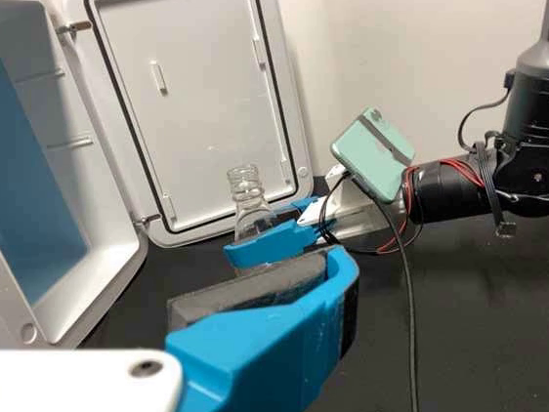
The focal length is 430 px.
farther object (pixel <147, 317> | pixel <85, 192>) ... Pixel <85, 192>.
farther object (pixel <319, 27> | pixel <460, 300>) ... Pixel <319, 27>.
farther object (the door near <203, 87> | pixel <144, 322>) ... The door near <203, 87>.
